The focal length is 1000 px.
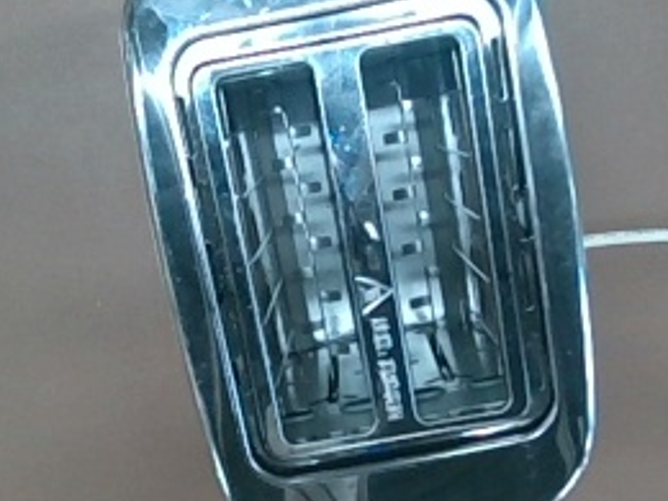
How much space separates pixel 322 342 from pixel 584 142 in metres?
0.236

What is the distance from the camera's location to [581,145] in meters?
0.547

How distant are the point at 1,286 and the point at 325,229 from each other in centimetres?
25.9

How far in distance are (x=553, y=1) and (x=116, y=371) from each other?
311 mm

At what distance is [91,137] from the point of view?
54.5 cm

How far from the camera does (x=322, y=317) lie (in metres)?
0.380

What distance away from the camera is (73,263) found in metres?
0.553

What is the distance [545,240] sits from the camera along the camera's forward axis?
0.370 m

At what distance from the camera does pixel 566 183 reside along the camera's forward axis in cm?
36.7

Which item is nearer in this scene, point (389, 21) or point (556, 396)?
point (389, 21)

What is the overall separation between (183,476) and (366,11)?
12.54 inches

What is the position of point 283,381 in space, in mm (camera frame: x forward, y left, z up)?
(378, 19, -50)

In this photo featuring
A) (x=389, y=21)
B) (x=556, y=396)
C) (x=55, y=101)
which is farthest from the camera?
(x=55, y=101)

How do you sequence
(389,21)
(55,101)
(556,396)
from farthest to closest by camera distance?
(55,101)
(556,396)
(389,21)

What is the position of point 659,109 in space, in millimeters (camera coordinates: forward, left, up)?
(545, -174, 75)

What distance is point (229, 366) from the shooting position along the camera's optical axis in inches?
14.57

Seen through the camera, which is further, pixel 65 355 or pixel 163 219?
pixel 65 355

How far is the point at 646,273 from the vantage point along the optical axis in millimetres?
556

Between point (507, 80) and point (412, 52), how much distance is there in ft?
0.115

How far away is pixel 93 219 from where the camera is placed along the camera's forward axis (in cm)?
55.0

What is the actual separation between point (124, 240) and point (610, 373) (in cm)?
28.3

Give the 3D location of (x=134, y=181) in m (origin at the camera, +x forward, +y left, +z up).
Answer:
(0.548, 0.109, 0.037)

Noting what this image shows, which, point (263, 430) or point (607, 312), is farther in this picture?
point (607, 312)
